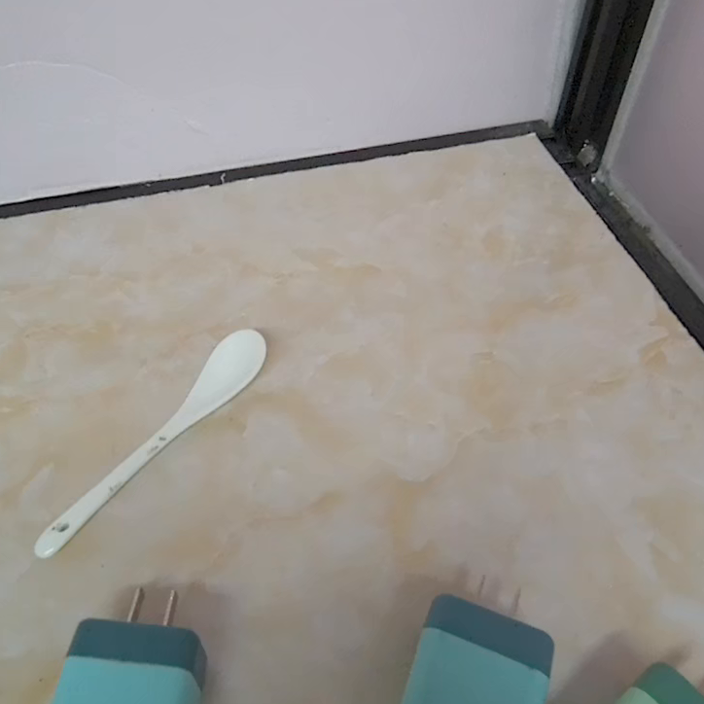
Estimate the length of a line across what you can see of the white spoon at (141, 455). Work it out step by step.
Real size: about 12.8 cm
Edge pixels: (40, 557), (261, 336)
Apparent size = sqrt((261 - 40)^2 + (557 - 336)^2) = 313 px
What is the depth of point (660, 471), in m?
0.28
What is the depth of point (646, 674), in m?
0.20
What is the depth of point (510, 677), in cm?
20.1
